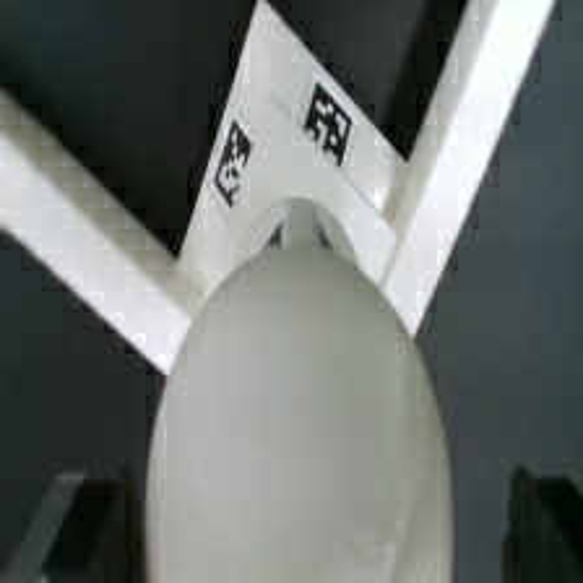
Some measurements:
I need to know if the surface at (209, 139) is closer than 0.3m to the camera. Yes.
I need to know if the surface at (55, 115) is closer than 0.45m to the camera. Yes.
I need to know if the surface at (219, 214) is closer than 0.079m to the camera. No.
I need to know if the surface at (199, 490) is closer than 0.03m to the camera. No.
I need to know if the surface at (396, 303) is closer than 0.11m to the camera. No.
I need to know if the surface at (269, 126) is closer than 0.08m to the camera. No.
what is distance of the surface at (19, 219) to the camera Approximately 0.177m.
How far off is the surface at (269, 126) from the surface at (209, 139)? Approximately 0.071m.
